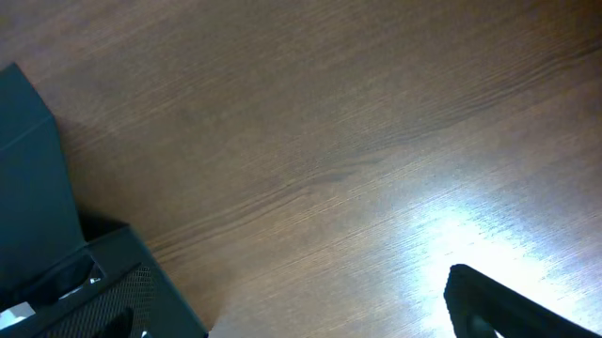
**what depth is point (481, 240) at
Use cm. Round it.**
Close to 40 cm.

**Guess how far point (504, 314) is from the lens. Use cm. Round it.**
Around 7 cm.

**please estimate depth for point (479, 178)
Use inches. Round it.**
Point (479, 178) sits about 15 in away.

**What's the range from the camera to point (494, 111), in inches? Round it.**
15 in.

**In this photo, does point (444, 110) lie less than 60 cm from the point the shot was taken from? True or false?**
true

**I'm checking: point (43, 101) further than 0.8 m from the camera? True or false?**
false

